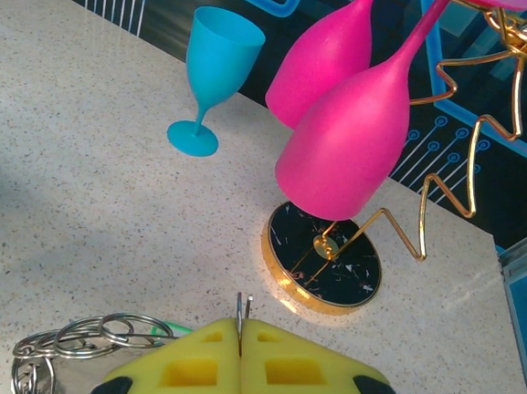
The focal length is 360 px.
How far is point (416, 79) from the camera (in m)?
0.526
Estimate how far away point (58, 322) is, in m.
0.298
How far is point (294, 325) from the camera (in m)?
0.374
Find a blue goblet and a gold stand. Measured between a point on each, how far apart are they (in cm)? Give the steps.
Blue goblet: at (226, 42), depth: about 36.5 cm
Gold stand: at (321, 243), depth: about 43.4 cm
Offset in the image plane: about 24.1 cm
Depth offset = 43.4 - 36.5 = 6.9 cm
Distance = sqrt(offset in the image plane^2 + depth offset^2) = sqrt(24.1^2 + 6.9^2) = 25.1 cm
